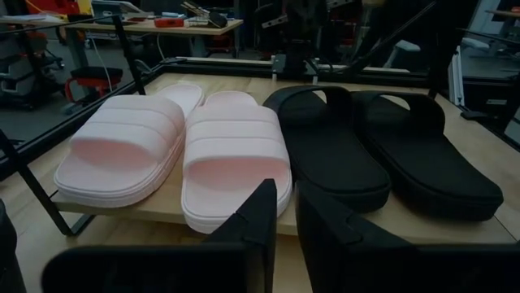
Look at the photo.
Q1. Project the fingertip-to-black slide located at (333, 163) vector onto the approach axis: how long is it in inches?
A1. approx. 5.2 inches

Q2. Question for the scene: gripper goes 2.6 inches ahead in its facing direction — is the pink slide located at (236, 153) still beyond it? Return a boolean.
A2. true

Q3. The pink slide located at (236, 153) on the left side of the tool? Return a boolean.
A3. true

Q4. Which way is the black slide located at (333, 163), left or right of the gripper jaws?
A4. right

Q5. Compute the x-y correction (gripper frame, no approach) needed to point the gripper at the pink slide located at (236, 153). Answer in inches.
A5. left: 1.3 inches / down: 1.0 inches

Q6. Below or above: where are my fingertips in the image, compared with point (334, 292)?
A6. above

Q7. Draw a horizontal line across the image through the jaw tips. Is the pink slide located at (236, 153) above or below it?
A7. above

